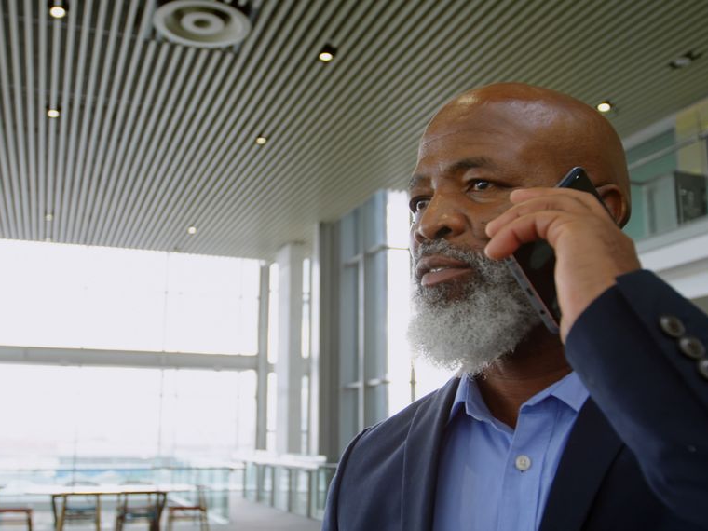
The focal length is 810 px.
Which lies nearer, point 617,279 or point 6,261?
point 617,279

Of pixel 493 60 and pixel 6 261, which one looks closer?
pixel 493 60

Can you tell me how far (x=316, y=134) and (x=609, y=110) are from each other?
3560 millimetres

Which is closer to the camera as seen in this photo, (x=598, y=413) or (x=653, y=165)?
(x=598, y=413)

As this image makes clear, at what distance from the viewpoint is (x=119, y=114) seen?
9.73 meters

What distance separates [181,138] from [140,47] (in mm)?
2566

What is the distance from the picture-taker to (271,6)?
7146mm

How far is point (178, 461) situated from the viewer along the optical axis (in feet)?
45.1

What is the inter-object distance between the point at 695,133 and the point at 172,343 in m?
14.0

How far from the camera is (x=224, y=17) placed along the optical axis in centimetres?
735

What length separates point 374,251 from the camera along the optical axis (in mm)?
14357

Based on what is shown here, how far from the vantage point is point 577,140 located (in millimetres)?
911

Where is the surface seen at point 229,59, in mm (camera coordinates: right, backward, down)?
(-1252, -8212, -2078)

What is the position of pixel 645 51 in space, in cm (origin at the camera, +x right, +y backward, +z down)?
(289, -806, -212)

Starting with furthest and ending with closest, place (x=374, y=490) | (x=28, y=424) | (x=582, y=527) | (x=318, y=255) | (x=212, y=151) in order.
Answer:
(x=28, y=424)
(x=318, y=255)
(x=212, y=151)
(x=374, y=490)
(x=582, y=527)

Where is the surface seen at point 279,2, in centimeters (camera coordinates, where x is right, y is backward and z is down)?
(-66, -717, -231)

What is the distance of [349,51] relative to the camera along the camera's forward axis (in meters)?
7.98

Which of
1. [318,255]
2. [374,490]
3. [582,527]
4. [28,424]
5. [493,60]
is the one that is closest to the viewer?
[582,527]

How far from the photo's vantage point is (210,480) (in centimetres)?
1208

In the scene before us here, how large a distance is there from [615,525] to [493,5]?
273 inches

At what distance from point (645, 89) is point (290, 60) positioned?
13.0 feet

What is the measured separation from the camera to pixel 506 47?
7.86m

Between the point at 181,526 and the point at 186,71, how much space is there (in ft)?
22.4
